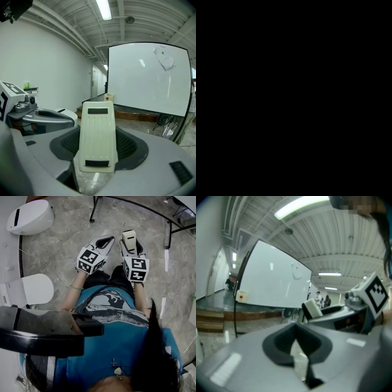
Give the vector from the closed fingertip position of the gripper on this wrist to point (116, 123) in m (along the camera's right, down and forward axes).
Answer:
(0.592, 0.753, 1.594)

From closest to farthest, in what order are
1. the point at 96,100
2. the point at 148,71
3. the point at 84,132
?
the point at 84,132 < the point at 148,71 < the point at 96,100

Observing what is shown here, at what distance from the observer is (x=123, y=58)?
0.665m

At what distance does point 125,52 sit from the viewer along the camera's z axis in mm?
627

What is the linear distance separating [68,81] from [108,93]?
156.9cm

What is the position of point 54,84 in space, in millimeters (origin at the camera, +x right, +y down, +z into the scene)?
(-1185, -363, 1364)

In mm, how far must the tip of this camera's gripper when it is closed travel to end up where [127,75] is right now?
775

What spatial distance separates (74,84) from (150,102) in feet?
7.325

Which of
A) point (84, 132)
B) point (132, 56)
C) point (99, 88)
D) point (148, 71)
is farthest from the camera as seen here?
point (99, 88)

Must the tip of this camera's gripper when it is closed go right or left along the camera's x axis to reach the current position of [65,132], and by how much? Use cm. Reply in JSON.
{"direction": "left", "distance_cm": 3.7}

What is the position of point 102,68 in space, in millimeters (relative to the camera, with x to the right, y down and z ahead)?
(311, -2281, 4221)

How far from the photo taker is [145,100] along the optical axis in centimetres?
59.7

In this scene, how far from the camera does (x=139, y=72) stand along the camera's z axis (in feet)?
1.919

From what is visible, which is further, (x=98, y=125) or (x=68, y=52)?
(x=68, y=52)

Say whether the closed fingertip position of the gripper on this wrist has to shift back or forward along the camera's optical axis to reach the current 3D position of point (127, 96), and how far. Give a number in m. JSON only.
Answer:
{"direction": "forward", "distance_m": 0.619}

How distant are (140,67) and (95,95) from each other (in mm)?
3293

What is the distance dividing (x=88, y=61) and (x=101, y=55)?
2.466 feet

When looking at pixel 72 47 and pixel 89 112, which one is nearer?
pixel 89 112

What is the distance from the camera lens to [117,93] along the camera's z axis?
2.614 ft

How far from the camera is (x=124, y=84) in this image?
28.22 inches

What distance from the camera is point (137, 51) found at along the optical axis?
53.8cm

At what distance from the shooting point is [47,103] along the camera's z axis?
1.215 m

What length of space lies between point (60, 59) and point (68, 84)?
2.662ft

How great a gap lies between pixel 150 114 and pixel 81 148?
7.915ft

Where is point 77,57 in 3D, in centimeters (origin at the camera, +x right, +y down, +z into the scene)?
(-82.9, -160.1, 195.5)

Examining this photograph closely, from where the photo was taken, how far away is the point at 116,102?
2.698ft

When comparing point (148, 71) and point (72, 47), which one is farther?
point (72, 47)
